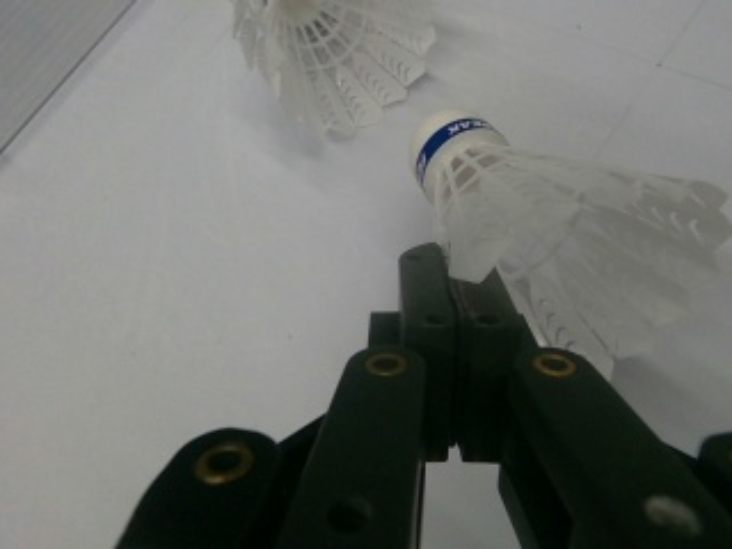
Distance of the surface at [257, 307] from the lens? Roughly is fine.
Answer:
0.18 m.
nearer the camera? the surface at [419, 83] or the surface at [611, 158]
Answer:
The surface at [611, 158].
Estimate depth: the surface at [234, 476]. Roughly is fine.
Answer:
0.06 m.
If I'm looking through this camera, how far away is the surface at [415, 303]? Roughly is fine.
Answer:
0.09 m.
Find out if the surface at [371, 282] is farther than 0.3 m from the camera
True or false?
Answer:
False.
Tell me the distance from the camera to the surface at [202, 300]. Roughly is fine.
Answer:
0.19 m.
